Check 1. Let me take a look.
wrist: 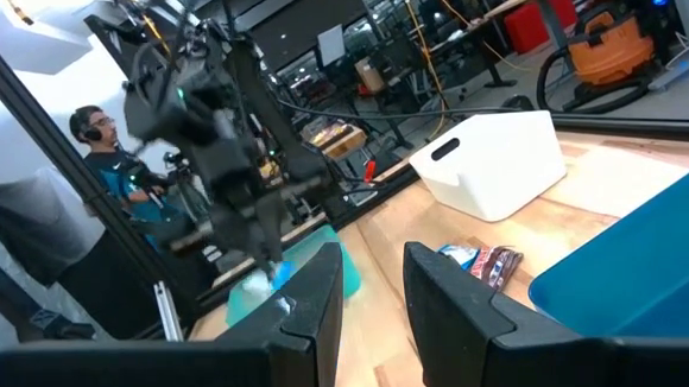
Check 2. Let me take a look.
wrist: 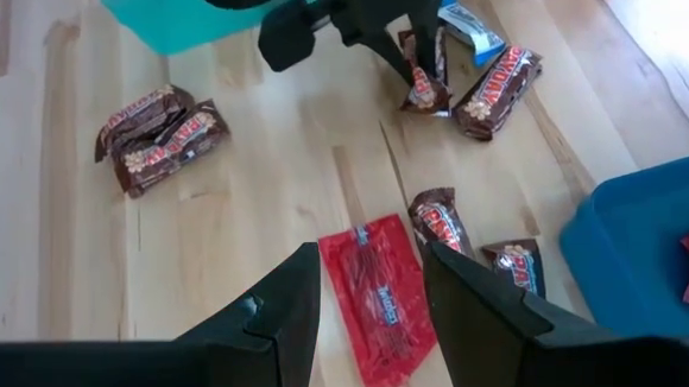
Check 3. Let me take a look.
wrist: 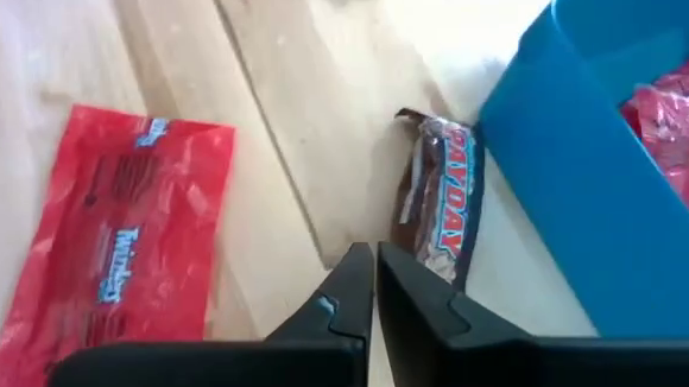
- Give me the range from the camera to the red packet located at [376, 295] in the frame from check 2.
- about 26.4 cm
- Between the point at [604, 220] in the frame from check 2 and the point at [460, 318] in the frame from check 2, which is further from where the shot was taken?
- the point at [604, 220] in the frame from check 2
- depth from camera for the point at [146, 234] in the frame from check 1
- about 74.3 cm
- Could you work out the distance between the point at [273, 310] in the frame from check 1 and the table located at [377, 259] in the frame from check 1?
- about 51.3 cm
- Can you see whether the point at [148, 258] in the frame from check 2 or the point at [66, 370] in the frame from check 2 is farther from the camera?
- the point at [148, 258] in the frame from check 2
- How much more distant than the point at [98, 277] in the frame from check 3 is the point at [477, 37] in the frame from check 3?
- about 7.9 cm
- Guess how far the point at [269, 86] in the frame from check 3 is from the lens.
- about 17.6 cm
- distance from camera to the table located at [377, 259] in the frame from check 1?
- about 57.0 cm
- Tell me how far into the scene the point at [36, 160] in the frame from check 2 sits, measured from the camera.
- about 34.3 cm
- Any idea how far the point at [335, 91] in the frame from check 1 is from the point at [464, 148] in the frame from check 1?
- about 393.2 cm
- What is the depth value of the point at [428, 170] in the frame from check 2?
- about 30.3 cm
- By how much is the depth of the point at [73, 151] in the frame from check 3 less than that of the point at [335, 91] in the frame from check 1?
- 425.6 cm
